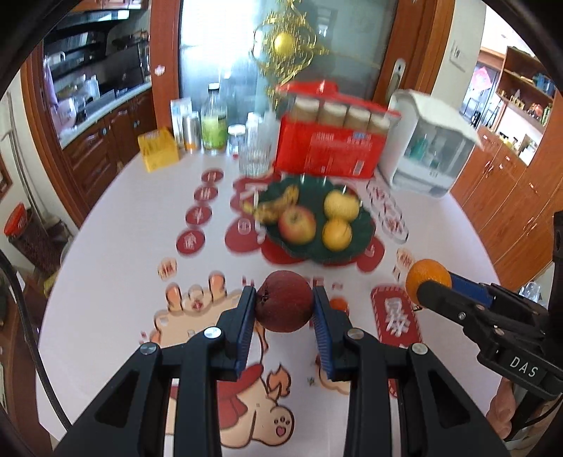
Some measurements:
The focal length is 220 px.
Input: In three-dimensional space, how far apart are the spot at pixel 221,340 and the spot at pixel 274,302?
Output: 37 mm
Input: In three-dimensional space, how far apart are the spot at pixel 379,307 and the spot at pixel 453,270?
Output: 271 mm
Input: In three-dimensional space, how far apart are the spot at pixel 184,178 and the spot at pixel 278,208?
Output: 268 mm
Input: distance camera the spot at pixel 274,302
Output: 103 mm
